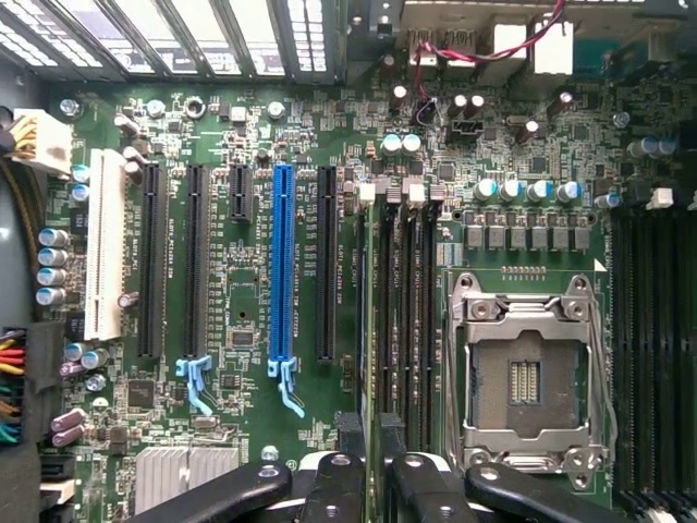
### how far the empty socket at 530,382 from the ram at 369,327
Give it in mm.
89

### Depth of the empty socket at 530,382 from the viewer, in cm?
20.6

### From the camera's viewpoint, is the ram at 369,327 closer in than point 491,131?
yes

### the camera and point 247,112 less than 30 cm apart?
yes

